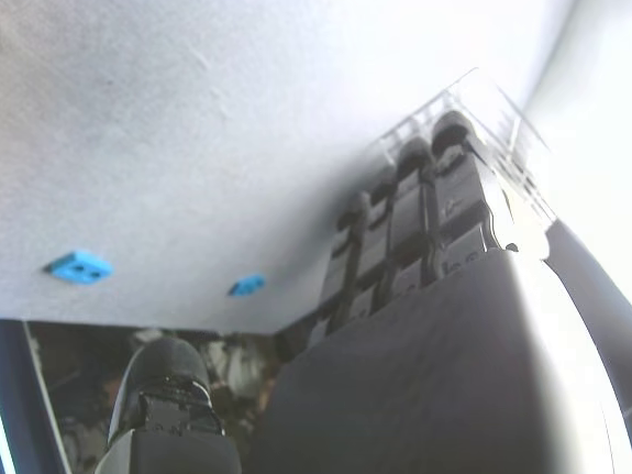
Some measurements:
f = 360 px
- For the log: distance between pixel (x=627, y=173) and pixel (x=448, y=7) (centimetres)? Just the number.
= 33.2
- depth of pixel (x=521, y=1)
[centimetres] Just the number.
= 31.1
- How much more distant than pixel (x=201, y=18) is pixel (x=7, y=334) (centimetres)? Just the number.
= 36.0
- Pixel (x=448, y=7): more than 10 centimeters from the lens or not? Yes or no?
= Yes
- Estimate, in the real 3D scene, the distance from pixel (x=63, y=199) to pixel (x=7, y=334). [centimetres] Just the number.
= 44.8
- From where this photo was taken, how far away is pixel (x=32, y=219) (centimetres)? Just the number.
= 26.4
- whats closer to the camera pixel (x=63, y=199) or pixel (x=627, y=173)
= pixel (x=63, y=199)
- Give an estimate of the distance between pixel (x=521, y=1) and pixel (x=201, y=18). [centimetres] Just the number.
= 27.9
